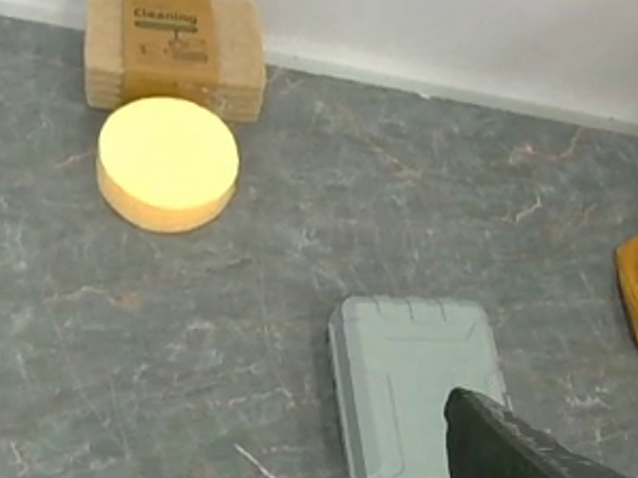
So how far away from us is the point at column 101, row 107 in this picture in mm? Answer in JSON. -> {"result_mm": 691}
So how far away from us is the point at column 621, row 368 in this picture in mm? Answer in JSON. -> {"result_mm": 711}
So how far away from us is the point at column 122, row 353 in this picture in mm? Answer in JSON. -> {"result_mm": 584}
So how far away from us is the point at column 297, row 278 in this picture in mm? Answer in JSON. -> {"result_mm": 663}
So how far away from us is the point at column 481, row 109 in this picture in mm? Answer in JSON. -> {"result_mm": 831}
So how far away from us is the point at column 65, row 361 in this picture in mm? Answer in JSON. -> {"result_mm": 567}
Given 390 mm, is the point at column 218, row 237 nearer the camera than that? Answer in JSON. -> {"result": false}
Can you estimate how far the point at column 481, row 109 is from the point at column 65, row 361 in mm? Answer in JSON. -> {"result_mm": 471}
